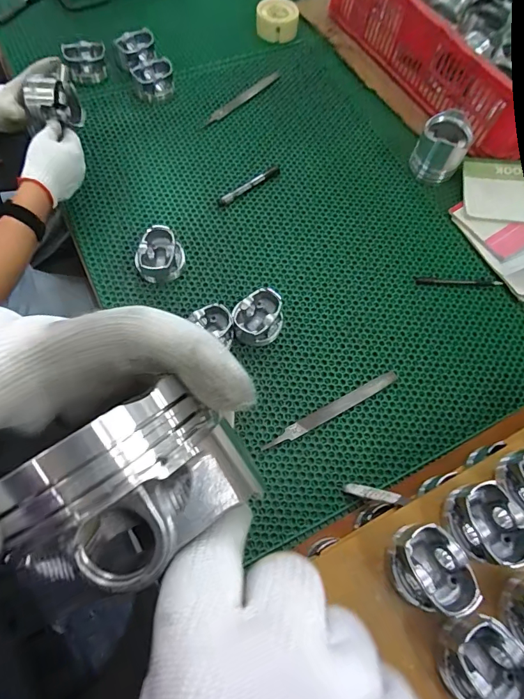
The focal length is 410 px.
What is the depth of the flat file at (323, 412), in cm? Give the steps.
Edges: (261, 449), (396, 375)
Real size across the line of sight ≈ 23.3 cm
Size in pixels = √((396 - 261)² + (449 - 375)²) = 154 px
Depth = focal length · real size / size in pixels = 410 · 23.3 / 154 = 62.0 cm
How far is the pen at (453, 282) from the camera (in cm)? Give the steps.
Edges: (414, 281), (503, 284)
Real size across the line of sight ≈ 15.8 cm
Size in pixels = √((503 - 414)² + (284 - 281)²) = 89 px
Depth = focal length · real size / size in pixels = 410 · 15.8 / 89 = 72.8 cm
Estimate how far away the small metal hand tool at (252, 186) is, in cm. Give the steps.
Edges: (218, 205), (279, 168)
Real size across the line of sight ≈ 13.5 cm
Size in pixels = √((279 - 218)² + (205 - 168)²) = 71 px
Depth = focal length · real size / size in pixels = 410 · 13.5 / 71 = 78.0 cm
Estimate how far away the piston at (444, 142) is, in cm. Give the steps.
Edges: (458, 110), (424, 182)
Real size across the line of sight ≈ 15.6 cm
Size in pixels = √((458 - 424)² + (182 - 110)²) = 80 px
Depth = focal length · real size / size in pixels = 410 · 15.6 / 80 = 80.0 cm
